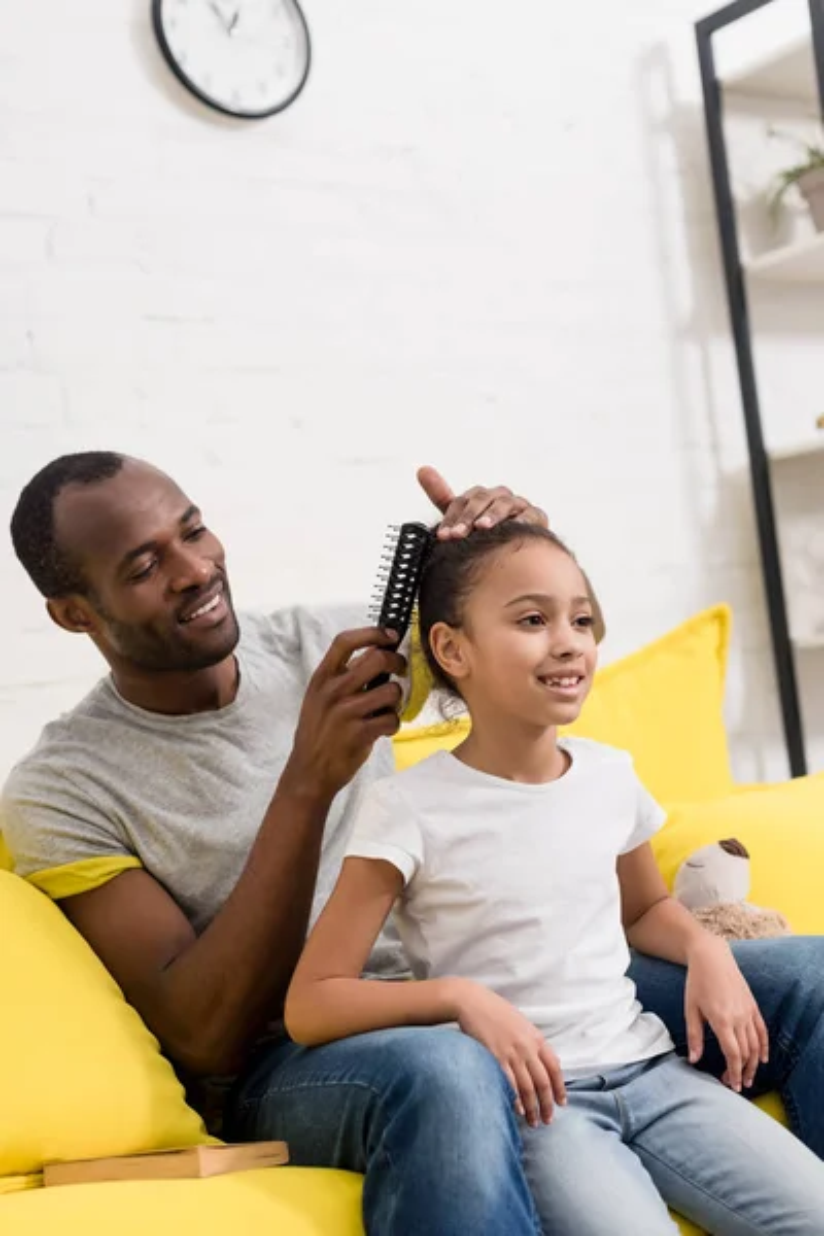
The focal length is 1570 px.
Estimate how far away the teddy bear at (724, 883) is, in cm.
164.4
